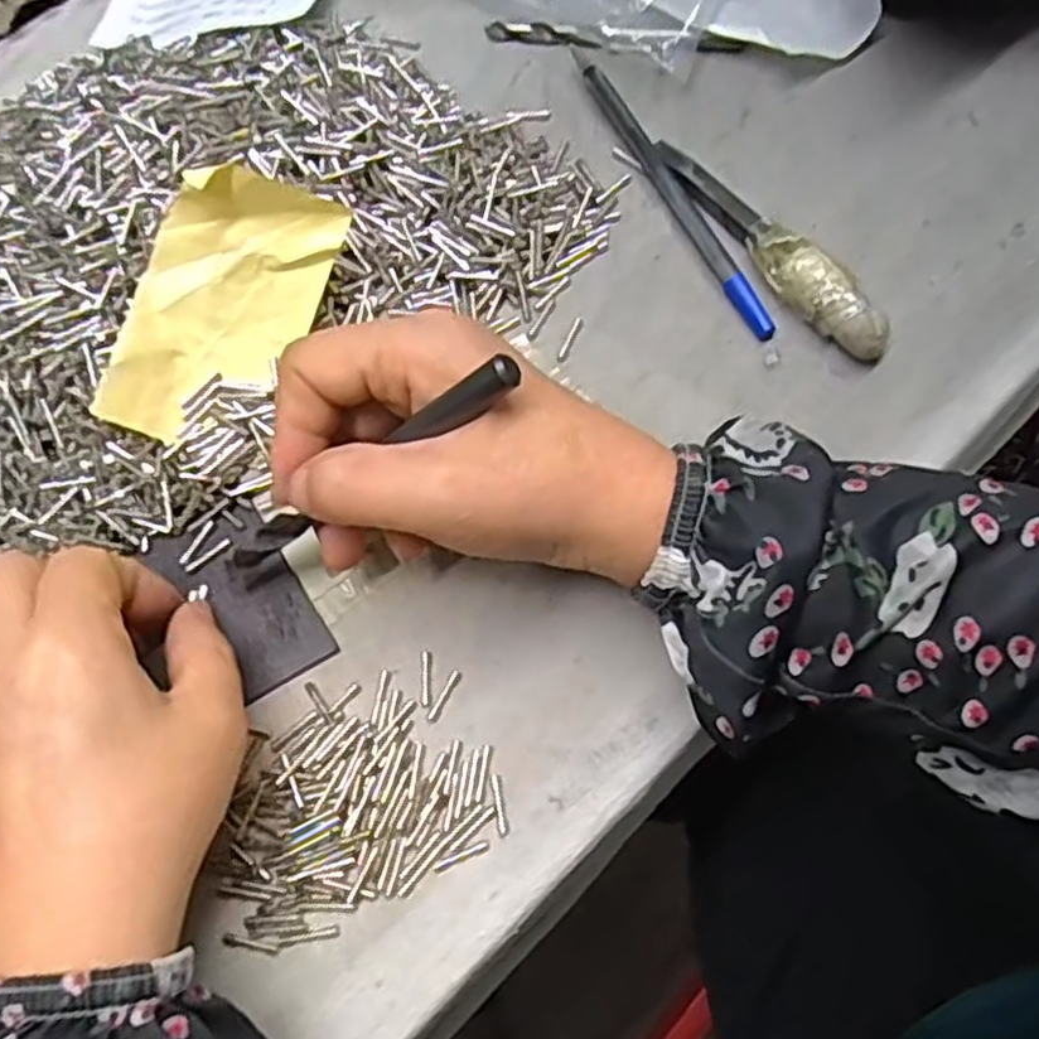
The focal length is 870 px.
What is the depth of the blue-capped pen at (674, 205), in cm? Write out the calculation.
Edge pixels: (575, 56), (772, 339)
True size across the line of sight: about 12.7 cm
Size in pixels = sqrt((772 - 575)^2 + (339 - 56)^2) = 345 px
Depth = focal length * true size / size in pixels = 870 * 12.7 / 345 = 32.0 cm
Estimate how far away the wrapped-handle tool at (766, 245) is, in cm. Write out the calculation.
Edge pixels: (655, 144), (888, 343)
True size across the line of sight: about 10.8 cm
Size in pixels = sqrt((888 - 655)^2 + (343 - 144)^2) = 306 px
Depth = focal length * true size / size in pixels = 870 * 10.8 / 306 = 30.7 cm
